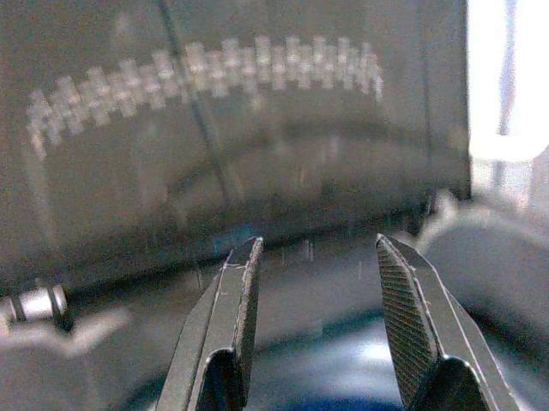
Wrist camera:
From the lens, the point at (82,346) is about 0.260 m away.
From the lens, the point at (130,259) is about 0.276 m away.
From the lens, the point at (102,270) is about 0.273 m away.
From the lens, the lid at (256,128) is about 0.273 m away.
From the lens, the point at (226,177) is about 0.279 m away.
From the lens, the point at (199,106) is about 0.260 m away.
